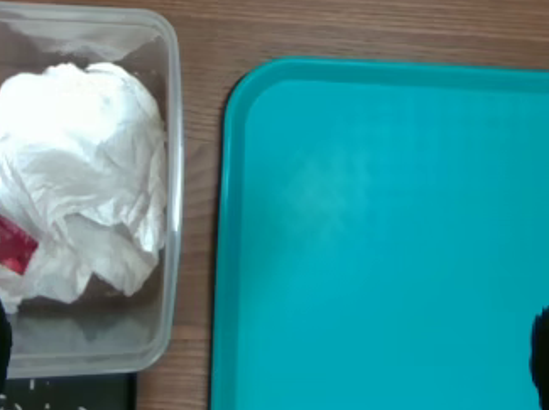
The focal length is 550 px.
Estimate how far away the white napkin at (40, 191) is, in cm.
34.6
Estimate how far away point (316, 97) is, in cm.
39.3
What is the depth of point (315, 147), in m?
0.390
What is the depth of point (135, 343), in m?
0.297
